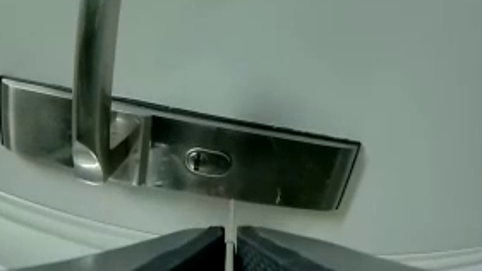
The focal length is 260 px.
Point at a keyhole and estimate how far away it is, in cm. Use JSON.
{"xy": [204, 163], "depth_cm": 20.4}
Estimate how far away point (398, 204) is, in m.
0.233
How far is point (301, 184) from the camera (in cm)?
21.3
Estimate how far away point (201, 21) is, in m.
0.189
